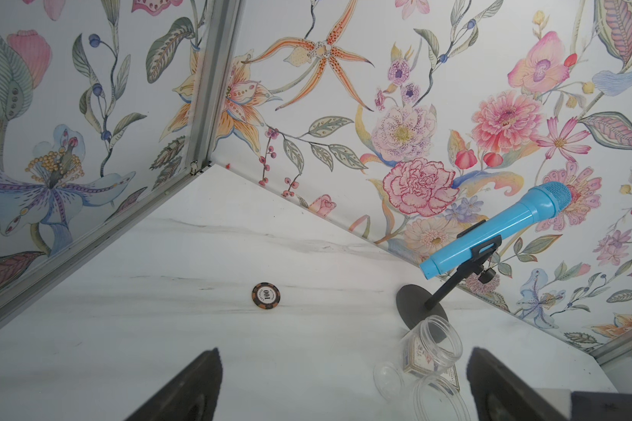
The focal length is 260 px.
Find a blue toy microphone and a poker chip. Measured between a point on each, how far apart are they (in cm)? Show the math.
Blue toy microphone: at (547, 199), depth: about 36.3 cm
Poker chip: at (266, 294), depth: about 36.8 cm
Difference in the image plane: about 41.7 cm
Depth difference = 36.8 - 36.3 = 0.5 cm
Total distance = sqrt(difference in the image plane^2 + depth difference^2) = sqrt(41.7^2 + 0.5^2) = 41.7 cm
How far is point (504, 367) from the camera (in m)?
0.081
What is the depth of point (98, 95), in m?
0.302
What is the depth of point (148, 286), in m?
0.303
